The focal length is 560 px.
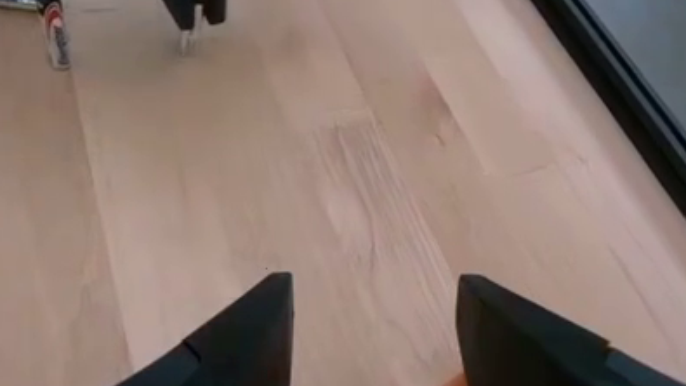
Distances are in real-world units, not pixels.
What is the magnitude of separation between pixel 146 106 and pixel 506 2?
237 mm

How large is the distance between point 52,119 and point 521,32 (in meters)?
0.268

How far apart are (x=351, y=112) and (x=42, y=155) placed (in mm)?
138

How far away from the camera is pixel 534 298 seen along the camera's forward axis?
248 mm

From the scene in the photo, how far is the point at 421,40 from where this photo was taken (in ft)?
1.042

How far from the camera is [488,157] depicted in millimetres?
284

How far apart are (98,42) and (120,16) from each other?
20 millimetres

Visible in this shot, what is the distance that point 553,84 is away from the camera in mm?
330

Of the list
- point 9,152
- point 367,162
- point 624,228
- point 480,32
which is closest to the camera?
point 9,152

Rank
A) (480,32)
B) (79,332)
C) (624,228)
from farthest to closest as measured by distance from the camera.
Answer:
(480,32), (624,228), (79,332)

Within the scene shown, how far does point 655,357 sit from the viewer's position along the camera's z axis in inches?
9.80

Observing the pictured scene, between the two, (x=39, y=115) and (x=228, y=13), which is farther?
(x=228, y=13)

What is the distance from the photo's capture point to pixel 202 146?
9.50 inches

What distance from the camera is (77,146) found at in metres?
0.225

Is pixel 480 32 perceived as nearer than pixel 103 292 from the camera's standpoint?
No

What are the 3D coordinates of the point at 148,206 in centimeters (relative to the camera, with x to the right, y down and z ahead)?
(-7.7, 0.5, 22.0)

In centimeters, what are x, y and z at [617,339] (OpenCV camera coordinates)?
(12.0, 6.4, 24.8)

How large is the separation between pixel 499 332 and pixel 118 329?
0.150 m

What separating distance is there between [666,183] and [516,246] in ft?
0.365

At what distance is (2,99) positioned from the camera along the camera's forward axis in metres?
0.226

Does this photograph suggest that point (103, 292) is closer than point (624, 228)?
Yes

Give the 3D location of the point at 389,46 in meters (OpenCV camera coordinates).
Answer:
(0.025, -0.080, 0.308)

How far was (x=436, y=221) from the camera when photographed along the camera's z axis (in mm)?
255
